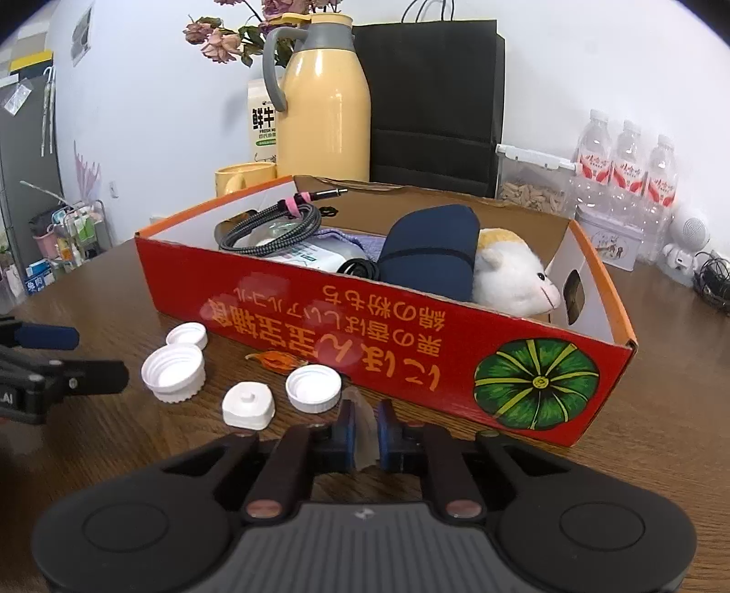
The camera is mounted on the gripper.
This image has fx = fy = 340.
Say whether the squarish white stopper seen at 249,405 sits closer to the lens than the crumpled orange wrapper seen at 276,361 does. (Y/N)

Y

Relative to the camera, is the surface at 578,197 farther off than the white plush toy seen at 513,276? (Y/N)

Y

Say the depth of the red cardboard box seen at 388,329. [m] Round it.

0.16 m

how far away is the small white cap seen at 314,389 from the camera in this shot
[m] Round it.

0.18 m

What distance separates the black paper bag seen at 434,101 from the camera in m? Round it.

0.42 m

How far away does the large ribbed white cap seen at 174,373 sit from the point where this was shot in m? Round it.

0.17 m

